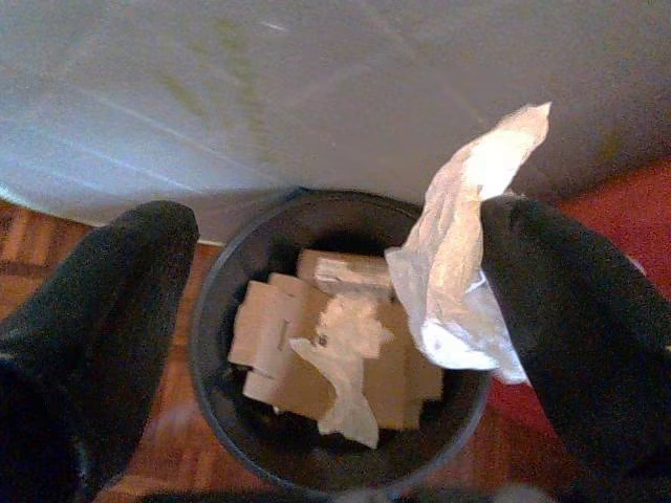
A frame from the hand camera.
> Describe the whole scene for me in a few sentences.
The view looks down into a round black bin holding flattened brown cardboard and a crumpled scrap of paper. Two dark gripper fingers reach in from the sides, with a crumpled pale sheet at the right one. Around the bin are a brownish wood-look floor, a greyish-white surface at the top and something red on the right.
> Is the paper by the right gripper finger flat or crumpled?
Crumpled
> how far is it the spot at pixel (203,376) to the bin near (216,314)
about 0.064 m
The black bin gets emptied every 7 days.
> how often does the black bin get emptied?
The black bin gets emptied every 7 days.
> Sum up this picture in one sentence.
A dark gripper holds a crumpled piece of pale paper over a round black bin that has cardboard and more paper inside.
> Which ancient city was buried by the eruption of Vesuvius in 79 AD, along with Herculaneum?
Pompeii
